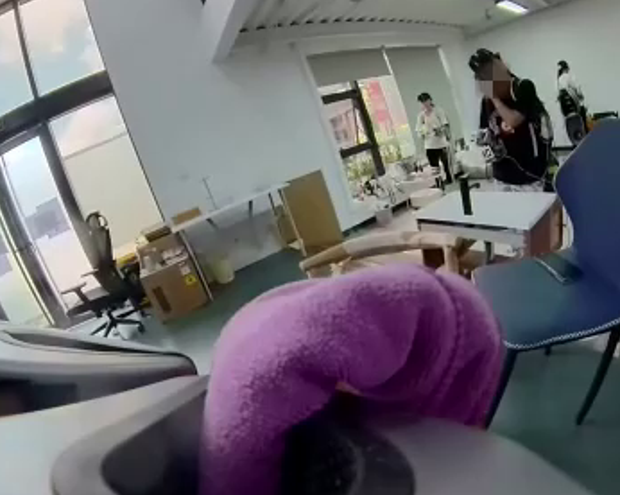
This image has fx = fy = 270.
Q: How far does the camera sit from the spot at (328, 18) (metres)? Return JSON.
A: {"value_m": 3.08}
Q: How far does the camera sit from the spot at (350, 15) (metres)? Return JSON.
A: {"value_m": 3.15}
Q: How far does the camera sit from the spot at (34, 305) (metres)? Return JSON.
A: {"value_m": 2.14}
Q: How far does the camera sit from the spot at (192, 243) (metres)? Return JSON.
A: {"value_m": 2.56}
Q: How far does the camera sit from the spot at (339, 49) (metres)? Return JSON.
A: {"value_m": 3.53}
